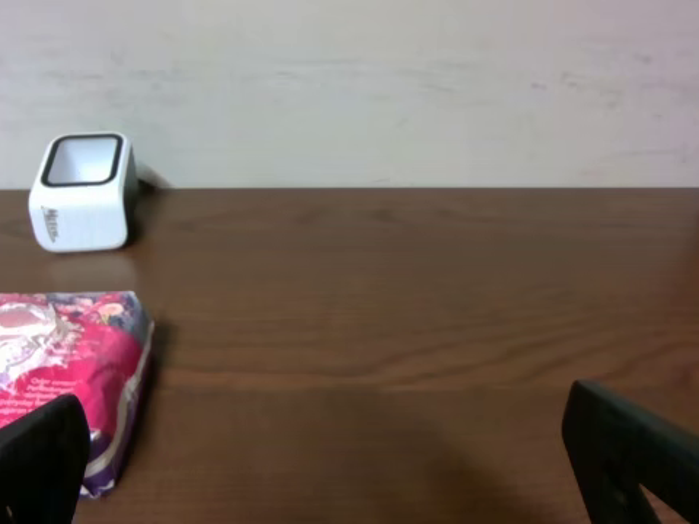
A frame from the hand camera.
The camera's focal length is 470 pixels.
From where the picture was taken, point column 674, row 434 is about 0.072 m away.
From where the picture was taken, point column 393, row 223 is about 0.535 m away.
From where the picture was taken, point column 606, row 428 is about 0.083 m away.
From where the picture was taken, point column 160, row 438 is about 0.278 m away.
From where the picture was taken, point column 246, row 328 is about 0.370 m away.
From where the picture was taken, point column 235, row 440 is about 0.281 m away.
